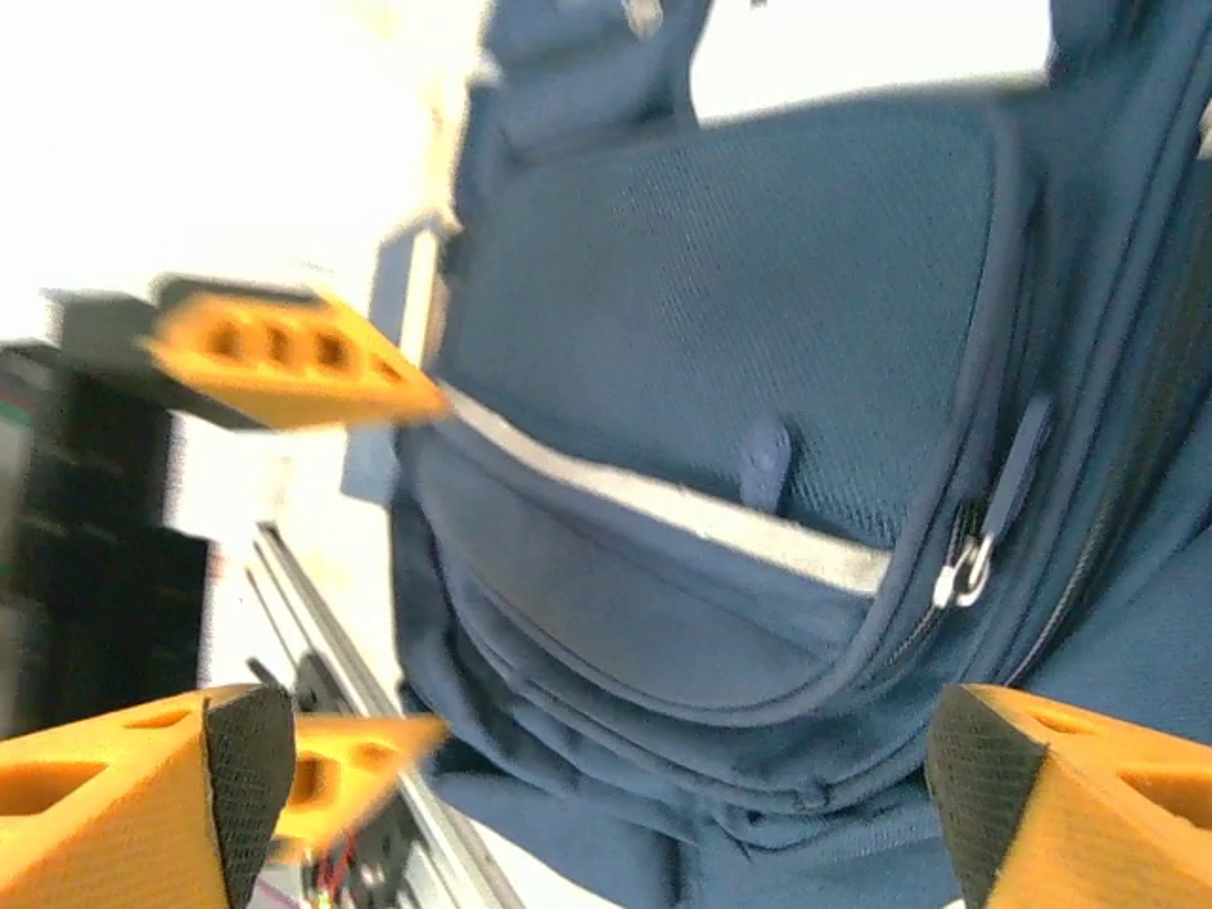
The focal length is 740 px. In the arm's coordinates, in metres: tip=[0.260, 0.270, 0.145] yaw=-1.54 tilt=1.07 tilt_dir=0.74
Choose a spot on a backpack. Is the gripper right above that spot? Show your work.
Backpack: at (826, 387)
Where the gripper would land: (921, 706)
Offset right in the picture ≈ -0.015 m
Offset up in the picture ≈ 0.068 m
Picture right, in the arm's axes = (cos(yaw), sin(yaw)) = (cos(-1.54), sin(-1.54)) = (0.031, -1.000)
Picture up, in the arm's axes = (-sin(yaw), cos(yaw)) = (1.000, 0.031)
Move = offset right × picture right + offset up × picture up = -0.015 × (0.031, -1.000) + 0.068 × (1.000, 0.031) = (0.068, 0.017) m
Target = tip + move = (0.260, 0.270) + (0.068, 0.017) = (0.328, 0.287) m
Length of the move = √(0.068² + 0.017²) = 0.070 m
Lined up (within 0.02 m)? 0.070 ≥ 0.02, so no
